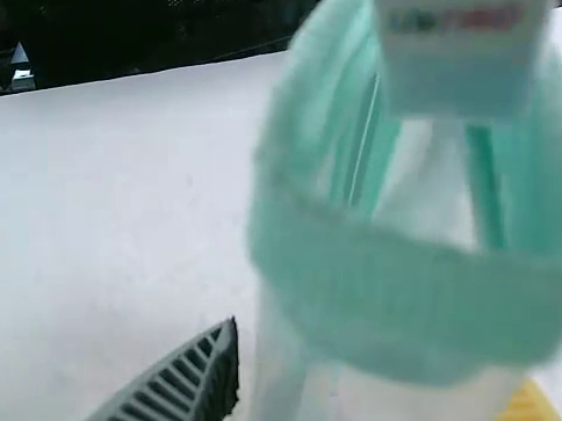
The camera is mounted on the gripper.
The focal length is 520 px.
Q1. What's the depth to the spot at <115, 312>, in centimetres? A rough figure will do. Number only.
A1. 30

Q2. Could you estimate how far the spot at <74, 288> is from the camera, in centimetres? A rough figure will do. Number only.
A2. 31

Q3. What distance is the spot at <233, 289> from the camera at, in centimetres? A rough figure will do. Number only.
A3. 31

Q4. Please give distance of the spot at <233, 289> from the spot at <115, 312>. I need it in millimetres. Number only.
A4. 69

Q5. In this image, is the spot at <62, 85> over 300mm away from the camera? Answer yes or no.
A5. yes

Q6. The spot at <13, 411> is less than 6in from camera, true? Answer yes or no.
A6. no

